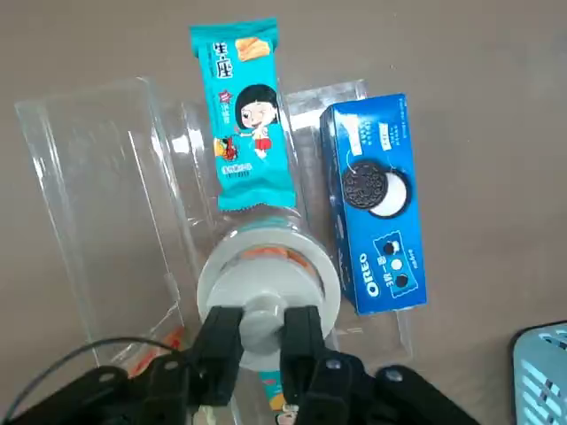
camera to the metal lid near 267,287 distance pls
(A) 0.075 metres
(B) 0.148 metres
B
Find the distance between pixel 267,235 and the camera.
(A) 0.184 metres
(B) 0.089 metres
A
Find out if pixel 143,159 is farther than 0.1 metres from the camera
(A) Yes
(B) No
A
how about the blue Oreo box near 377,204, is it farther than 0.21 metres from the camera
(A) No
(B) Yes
B
